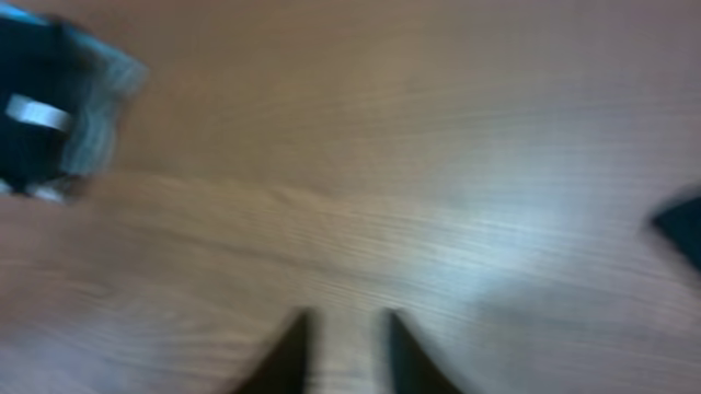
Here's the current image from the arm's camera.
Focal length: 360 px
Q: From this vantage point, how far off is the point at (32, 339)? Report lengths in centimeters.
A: 49.2cm, roughly.
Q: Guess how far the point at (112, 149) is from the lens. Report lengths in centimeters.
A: Roughly 48.9cm.
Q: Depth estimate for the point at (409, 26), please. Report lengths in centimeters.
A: It's 34.7cm away.
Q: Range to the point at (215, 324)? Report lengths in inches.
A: Close to 14.9in.
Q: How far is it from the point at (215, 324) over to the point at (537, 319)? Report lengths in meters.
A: My estimate is 0.310m.
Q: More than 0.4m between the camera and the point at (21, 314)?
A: yes
